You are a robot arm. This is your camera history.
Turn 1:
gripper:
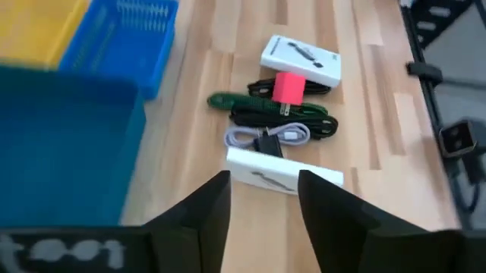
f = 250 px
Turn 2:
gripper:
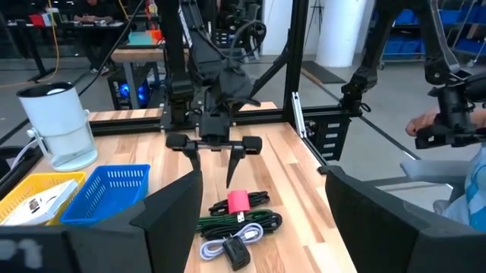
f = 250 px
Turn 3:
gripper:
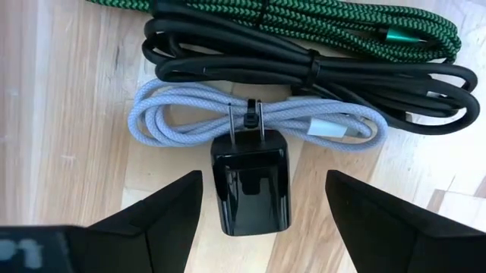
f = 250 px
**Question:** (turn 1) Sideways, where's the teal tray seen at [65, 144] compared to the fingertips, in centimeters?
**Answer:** The horizontal offset in the image from the tool tip to the teal tray seen at [65, 144] is 23.5 cm left.

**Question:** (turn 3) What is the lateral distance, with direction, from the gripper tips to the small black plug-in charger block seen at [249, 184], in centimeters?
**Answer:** Relative to the jaws, the side-to-side position of the small black plug-in charger block seen at [249, 184] is 0.8 cm left.

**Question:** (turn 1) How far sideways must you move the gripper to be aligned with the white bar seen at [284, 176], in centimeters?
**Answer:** To line the gripper up with the white bar seen at [284, 176], it needs to move 2.9 cm right.

